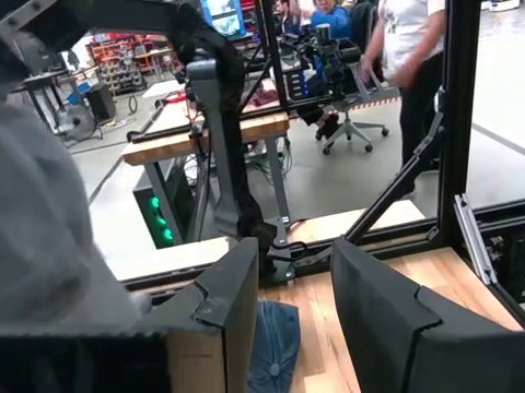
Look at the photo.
Could you estimate how far the cloth at x=278, y=332 is from the camera in inches? Digits only.
20

